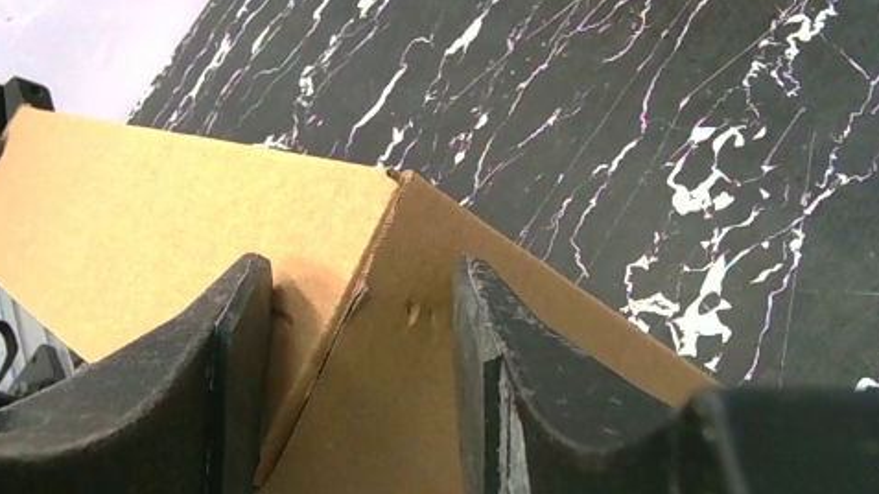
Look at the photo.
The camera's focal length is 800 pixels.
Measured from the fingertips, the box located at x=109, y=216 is 7.4 cm away.
